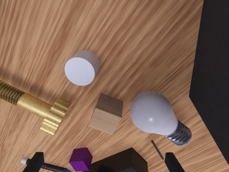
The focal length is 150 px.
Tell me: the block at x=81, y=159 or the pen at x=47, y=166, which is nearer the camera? The block.
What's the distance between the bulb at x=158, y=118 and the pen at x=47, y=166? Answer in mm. Roughly 256 mm.
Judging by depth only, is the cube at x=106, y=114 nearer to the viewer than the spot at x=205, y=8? No.
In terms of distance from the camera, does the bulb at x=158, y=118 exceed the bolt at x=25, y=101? No.
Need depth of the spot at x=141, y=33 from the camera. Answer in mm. Roughly 151 mm.
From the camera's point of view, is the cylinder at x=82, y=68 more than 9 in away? No.
